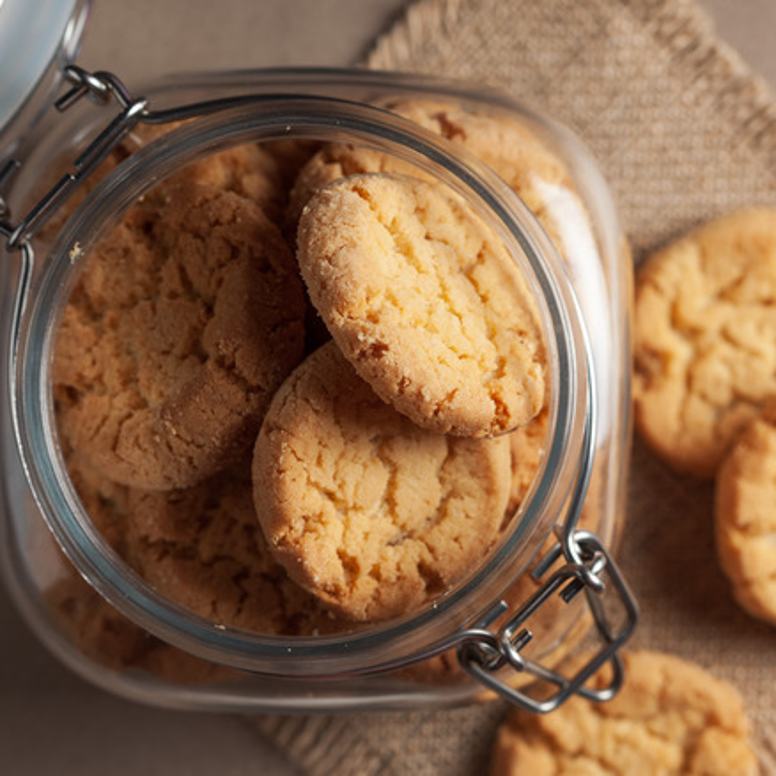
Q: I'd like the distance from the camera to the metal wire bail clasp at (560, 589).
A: Close to 10.4 in.
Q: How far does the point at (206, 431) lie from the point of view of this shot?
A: The depth is 9.1 in.
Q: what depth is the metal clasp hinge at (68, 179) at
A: 9.6 in, roughly.
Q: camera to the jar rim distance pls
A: 9.1 in, roughly.
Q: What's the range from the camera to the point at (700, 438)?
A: It's about 13.3 in away.
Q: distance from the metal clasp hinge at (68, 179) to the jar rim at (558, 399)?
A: Around 3.9 in, point to point.
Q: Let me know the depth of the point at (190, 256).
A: Close to 9.5 in.
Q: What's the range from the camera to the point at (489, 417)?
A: Maybe 8.8 in.
